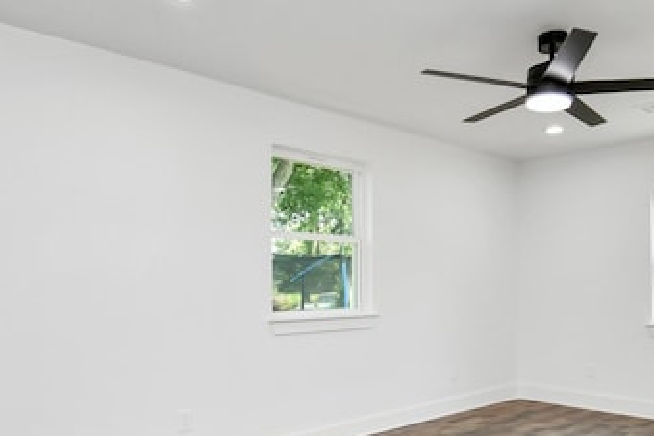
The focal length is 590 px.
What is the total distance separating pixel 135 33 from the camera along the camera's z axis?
3.49 metres

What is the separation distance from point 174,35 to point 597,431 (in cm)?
435

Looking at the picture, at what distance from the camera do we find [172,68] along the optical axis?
399 centimetres

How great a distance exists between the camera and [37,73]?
11.5 ft

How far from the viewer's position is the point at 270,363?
4.21 meters

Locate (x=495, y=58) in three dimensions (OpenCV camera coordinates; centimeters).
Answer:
(103, -96, 362)

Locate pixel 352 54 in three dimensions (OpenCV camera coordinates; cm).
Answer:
(17, -96, 366)

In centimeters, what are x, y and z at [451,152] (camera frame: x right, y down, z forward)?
(122, -62, 573)

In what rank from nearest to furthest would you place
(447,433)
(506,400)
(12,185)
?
(12,185)
(447,433)
(506,400)

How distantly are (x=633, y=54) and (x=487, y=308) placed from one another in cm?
311

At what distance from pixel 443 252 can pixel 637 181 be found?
77.5 inches

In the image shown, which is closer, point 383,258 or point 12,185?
point 12,185

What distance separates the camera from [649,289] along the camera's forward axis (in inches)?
207

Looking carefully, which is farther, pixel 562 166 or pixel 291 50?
pixel 562 166

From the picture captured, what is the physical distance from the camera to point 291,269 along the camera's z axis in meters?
4.52

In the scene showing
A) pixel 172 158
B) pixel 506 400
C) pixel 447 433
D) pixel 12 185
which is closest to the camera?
pixel 12 185

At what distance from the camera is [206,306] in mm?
3949

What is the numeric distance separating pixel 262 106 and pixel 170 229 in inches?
45.5

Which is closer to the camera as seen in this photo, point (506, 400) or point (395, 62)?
point (395, 62)

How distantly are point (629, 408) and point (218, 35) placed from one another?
4780 mm

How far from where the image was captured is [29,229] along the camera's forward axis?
11.0 feet

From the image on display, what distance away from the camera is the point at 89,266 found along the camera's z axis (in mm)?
3529

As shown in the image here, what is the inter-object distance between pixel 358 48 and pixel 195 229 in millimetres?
1546
